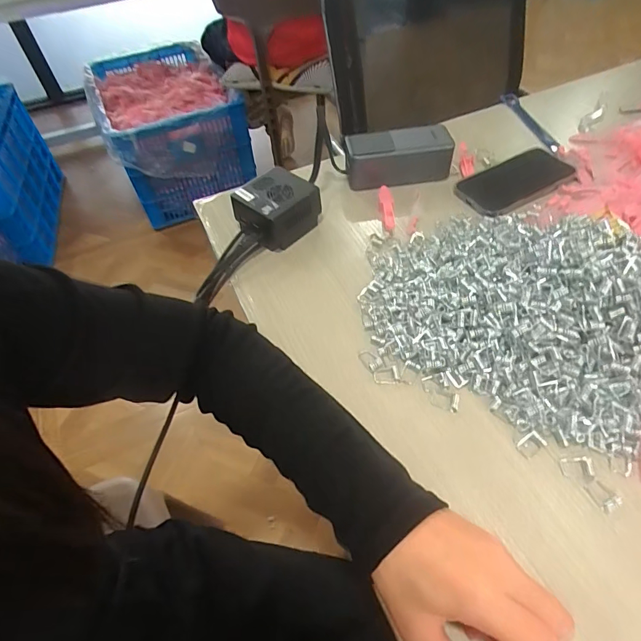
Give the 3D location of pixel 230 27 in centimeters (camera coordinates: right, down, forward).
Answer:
(-24.2, -79.2, 115.1)

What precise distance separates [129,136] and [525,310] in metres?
1.249

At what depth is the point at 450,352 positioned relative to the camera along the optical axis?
370 mm

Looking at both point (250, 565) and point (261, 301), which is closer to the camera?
point (261, 301)

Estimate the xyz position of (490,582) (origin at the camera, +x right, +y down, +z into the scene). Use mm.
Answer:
(91, 141, 229)

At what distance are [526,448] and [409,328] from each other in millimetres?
136

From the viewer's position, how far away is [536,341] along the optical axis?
1.172 ft

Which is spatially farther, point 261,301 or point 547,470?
point 261,301

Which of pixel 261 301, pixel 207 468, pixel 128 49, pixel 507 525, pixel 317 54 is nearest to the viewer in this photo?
pixel 507 525

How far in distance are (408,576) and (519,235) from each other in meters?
0.333

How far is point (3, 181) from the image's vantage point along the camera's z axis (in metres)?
1.310

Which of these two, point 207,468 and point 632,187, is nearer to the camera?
point 632,187

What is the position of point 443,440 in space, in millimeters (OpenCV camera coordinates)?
(100, 97, 345)

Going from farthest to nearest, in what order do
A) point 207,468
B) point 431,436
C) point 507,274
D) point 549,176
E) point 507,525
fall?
point 207,468, point 549,176, point 507,274, point 431,436, point 507,525

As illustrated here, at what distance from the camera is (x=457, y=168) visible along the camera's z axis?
21.65 inches

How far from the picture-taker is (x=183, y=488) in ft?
3.415

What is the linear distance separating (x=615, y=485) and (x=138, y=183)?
147.0cm

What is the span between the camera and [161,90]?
4.453ft

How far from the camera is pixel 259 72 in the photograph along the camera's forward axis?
4.023 feet

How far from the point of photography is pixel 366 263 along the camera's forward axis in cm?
46.3

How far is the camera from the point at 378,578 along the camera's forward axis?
0.824ft

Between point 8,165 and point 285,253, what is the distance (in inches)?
55.05

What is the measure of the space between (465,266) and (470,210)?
11.7 cm
